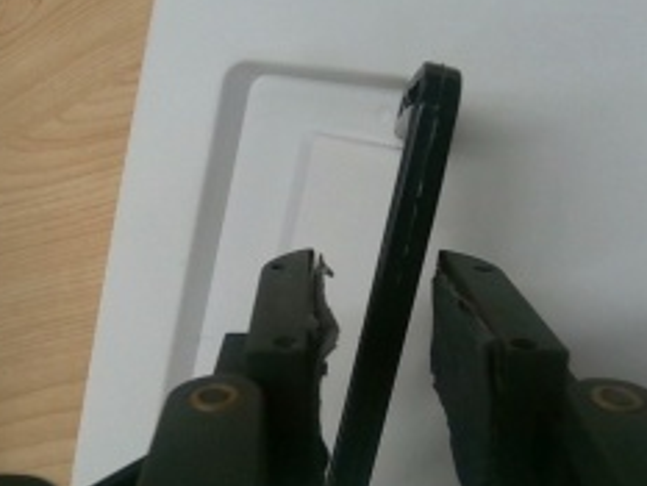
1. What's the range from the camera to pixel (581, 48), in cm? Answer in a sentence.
The range from the camera to pixel (581, 48) is 12.3 cm.
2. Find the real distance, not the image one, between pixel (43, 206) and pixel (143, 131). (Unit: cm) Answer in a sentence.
The estimated distance from pixel (143, 131) to pixel (43, 206) is 8.8 cm.
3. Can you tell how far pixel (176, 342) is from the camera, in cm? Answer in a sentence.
Seen from the camera, pixel (176, 342) lies at a depth of 17.4 cm.
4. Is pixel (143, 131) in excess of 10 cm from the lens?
Yes.
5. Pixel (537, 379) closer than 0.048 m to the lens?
No.
